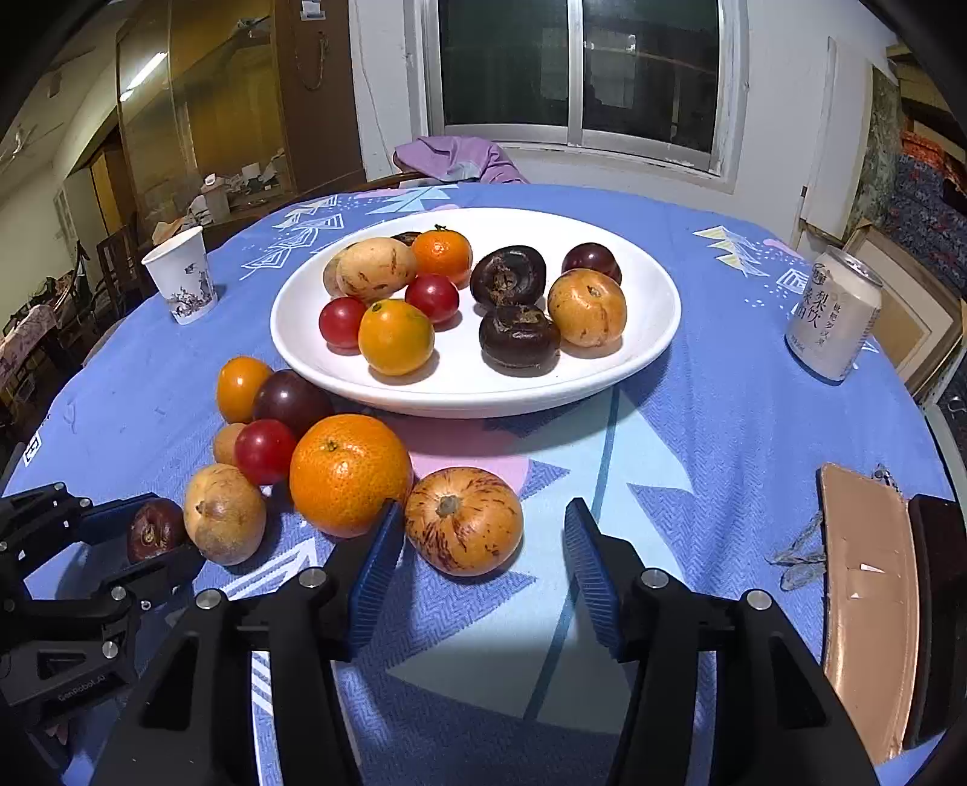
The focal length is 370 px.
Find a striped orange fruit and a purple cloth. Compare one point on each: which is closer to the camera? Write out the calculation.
Striped orange fruit: at (464, 520), depth ≈ 11.2 cm
Purple cloth: at (460, 159), depth ≈ 89.4 cm
Depths: 11.2 < 89.4
Answer: striped orange fruit
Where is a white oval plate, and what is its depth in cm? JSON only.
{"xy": [641, 357], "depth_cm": 15.1}
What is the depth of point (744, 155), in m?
0.803
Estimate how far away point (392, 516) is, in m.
0.110
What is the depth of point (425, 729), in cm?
8.7
